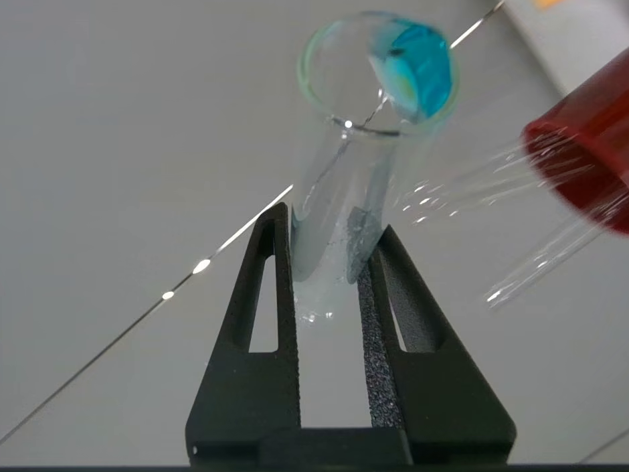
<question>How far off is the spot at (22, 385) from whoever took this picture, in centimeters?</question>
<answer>41.7</answer>
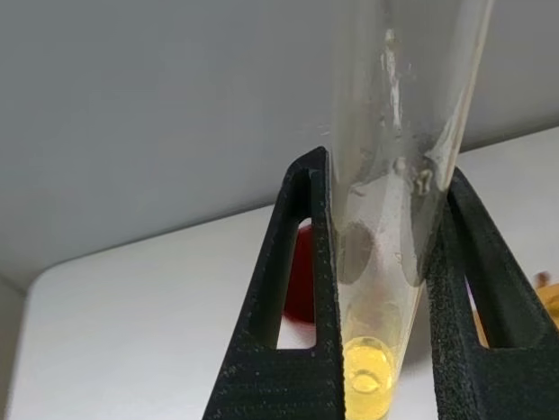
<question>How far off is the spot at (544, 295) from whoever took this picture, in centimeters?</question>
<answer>33.9</answer>
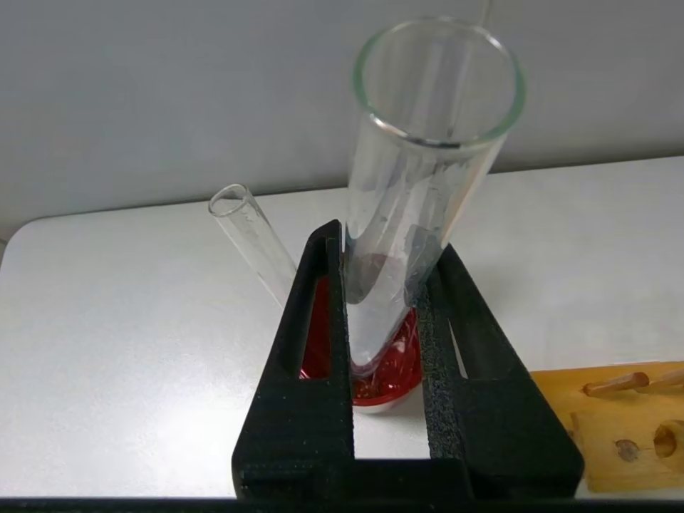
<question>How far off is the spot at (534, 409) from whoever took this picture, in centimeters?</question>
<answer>7.4</answer>
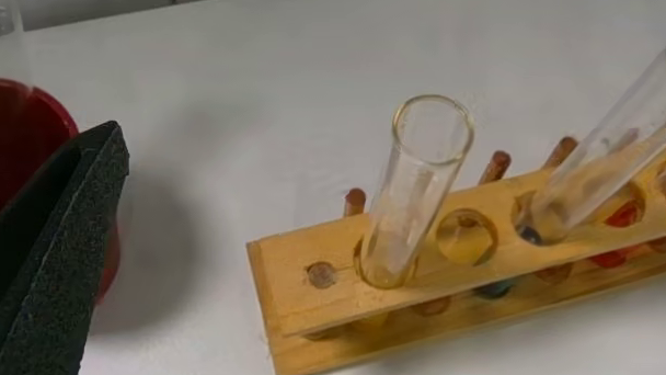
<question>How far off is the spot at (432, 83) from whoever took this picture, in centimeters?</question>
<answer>38.8</answer>
